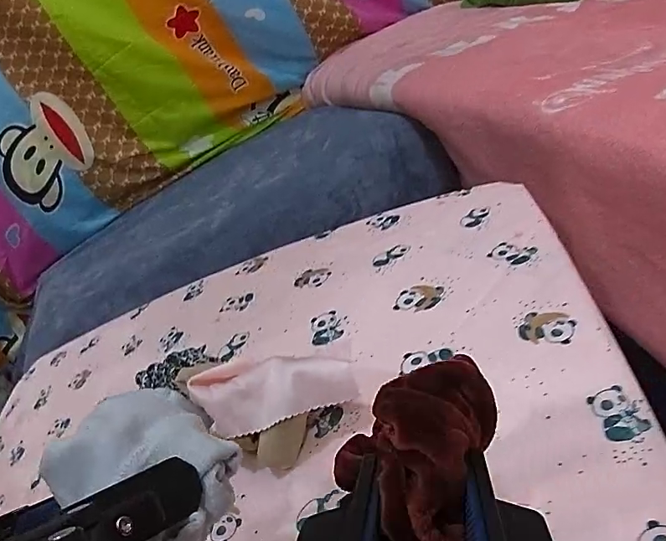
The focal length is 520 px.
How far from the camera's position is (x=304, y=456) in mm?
286

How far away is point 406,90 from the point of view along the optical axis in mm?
738

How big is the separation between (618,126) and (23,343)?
109.7 centimetres

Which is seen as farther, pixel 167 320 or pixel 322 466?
pixel 167 320

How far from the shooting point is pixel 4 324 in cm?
94.7

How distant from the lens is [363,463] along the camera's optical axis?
11.2 cm

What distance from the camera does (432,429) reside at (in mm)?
113

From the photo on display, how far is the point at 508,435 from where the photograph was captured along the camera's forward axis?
0.782ft

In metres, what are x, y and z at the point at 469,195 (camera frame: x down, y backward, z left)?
(-0.071, -0.464, -0.123)

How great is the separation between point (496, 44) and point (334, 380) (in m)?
0.655

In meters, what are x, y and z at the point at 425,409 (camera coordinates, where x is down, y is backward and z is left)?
(0.033, -0.121, -0.022)

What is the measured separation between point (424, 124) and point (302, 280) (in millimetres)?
391

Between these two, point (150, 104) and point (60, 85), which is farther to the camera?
point (150, 104)

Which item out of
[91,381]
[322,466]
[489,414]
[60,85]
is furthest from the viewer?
[60,85]

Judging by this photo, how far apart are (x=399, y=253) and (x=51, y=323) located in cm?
55.9

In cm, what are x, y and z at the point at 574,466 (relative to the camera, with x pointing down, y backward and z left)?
(8.9, -20.7, -10.9)

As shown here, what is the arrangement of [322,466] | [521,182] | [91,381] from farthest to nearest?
1. [521,182]
2. [91,381]
3. [322,466]

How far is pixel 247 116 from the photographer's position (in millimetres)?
1051

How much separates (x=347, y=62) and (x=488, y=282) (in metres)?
0.773

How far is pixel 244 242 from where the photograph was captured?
705mm

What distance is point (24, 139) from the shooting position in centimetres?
83.6

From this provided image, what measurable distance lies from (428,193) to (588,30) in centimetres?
36.2
